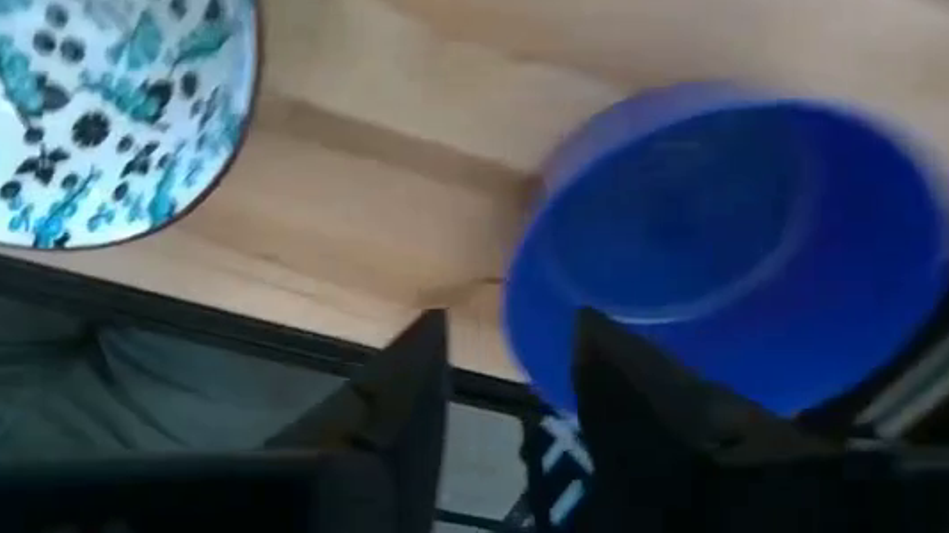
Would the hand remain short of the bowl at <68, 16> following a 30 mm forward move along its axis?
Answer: yes
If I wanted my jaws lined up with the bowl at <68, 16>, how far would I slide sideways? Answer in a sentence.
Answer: Centering the tool tip on the bowl at <68, 16> calls for a sideways translation of 103 mm left.
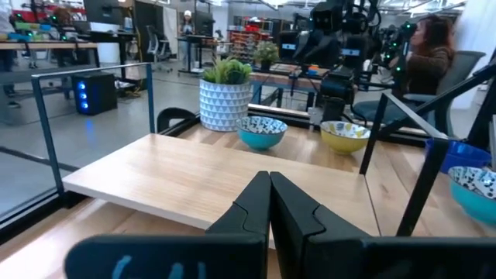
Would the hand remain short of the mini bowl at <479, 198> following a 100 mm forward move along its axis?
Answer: yes
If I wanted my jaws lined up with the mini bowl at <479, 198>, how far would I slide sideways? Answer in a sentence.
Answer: Centering the tool tip on the mini bowl at <479, 198> calls for a sideways translation of 329 mm right.
